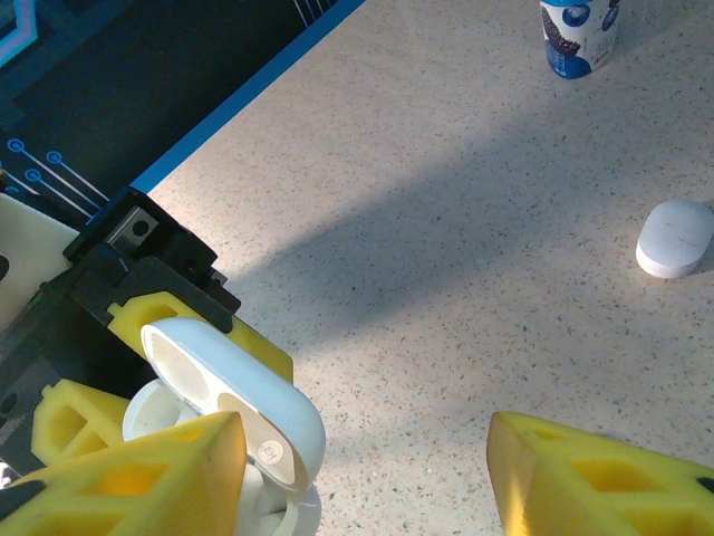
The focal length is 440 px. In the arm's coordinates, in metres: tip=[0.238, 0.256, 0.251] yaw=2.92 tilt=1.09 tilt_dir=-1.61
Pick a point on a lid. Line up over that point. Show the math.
Lid: pixel (209, 371)
Where the gripper would land: (489, 522)
Offset right in the picture ≈ -0.033 m
Offset up in the picture ≈ 0.013 m
Picture right, in the arm's axes = (cos(yaw), sin(yaw)) = (cos(2.92), sin(2.92)) = (-0.976, 0.220)
Picture up, in the arm's axes = (-sin(yaw), cos(yaw)) = (-0.220, -0.976)
Move = offset right × picture right + offset up × picture up = -0.033 × (-0.976, 0.220) + 0.013 × (-0.220, -0.976) = (0.029, -0.020) m
Goal = tip + move = (0.238, 0.256) + (0.029, -0.020) = (0.267, 0.236) m
Distance to move = √(0.029² + (-0.020)²) = 0.035 m
Lined up to begin with (within 0.02 m)? 0.035 ≥ 0.02, so no
